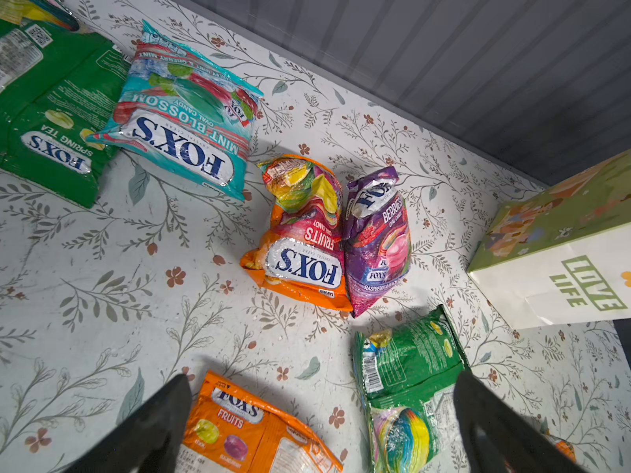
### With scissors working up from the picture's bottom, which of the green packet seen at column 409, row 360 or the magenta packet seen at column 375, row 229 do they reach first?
The green packet.

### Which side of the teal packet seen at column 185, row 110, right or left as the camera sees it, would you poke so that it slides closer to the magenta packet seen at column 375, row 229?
Left.

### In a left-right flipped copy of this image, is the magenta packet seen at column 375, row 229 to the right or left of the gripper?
Left.

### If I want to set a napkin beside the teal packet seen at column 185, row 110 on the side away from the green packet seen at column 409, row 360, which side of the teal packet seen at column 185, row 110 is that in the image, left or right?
Left.

